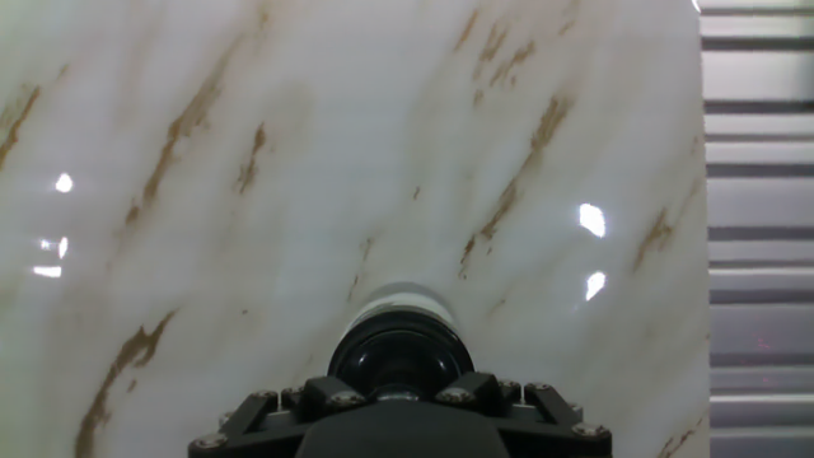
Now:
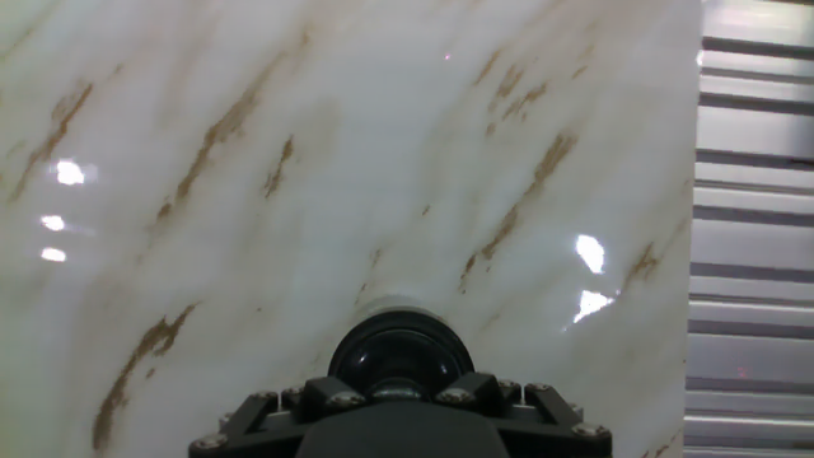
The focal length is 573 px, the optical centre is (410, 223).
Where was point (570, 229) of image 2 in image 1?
[574, 200]
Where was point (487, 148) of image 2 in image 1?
[476, 119]
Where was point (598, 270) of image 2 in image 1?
[607, 243]
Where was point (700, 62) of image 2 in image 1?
[700, 7]
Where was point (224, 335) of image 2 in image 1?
[208, 344]
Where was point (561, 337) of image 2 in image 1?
[572, 319]
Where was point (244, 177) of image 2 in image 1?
[215, 172]
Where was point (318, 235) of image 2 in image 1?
[301, 229]
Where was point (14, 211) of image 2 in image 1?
out of view
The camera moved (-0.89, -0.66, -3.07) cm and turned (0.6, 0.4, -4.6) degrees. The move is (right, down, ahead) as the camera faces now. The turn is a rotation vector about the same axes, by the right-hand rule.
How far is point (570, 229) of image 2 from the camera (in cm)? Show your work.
Match in image 1: (574, 200)
Lens distortion: small
With the camera's turn undone = (574, 200) rotated by (-0.6, -0.4, 4.6) degrees = (571, 219)
Parallax in y = 219 - 229 = -10 px
Pixels from centre = 219 - 223 = -4 px
Depth = (focal length * move down - pixels from centre * move ahead) / parallax = (573 * (-0.66) - (-4) * (-3.07)) / (-10) = (-378.18 - 12.28) / (-10) = -390.46 / (-10) = 39.0 cm
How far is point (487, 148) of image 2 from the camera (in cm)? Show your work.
Match in image 1: (476, 119)
Lens distortion: small
With the camera's turn undone = (476, 119) rotated by (-0.6, -0.4, 4.6) degrees = (480, 131)
Parallax in y = 131 - 148 = -17 px
Pixels from centre = 131 - 223 = -92 px
Depth = (focal length * move down - pixels from centre * move ahead) / parallax = (573 * (-0.66) - (-92) * (-3.07)) / (-17) = (-378.18 - 282.44) / (-17) = -660.62 / (-17) = 38.9 cm
